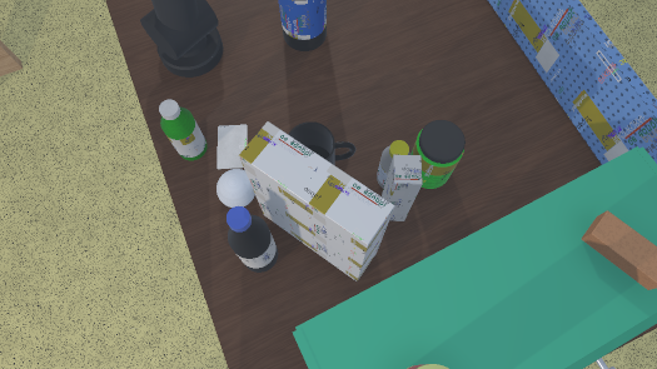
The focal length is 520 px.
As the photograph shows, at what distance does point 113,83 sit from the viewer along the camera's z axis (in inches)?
78.76

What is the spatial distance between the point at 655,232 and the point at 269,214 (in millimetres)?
545

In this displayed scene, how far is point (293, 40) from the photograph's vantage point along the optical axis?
3.262 feet

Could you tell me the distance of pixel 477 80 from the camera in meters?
0.998

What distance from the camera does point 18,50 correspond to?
205.0 cm

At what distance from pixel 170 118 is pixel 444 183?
0.476m

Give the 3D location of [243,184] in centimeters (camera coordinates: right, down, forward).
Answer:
(-14.1, -0.2, 86.4)

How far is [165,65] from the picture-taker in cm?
98.9

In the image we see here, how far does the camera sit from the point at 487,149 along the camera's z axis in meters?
0.951

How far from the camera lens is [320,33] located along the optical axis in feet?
3.240

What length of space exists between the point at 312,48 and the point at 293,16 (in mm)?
105

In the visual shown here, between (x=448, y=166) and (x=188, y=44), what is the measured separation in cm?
50.1

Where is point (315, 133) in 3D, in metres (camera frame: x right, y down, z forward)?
(-0.022, -0.090, 0.899)

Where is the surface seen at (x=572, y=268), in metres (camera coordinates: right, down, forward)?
(0.286, 0.097, 0.619)

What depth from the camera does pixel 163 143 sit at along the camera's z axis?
0.957m

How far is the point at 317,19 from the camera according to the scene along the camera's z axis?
0.937 meters
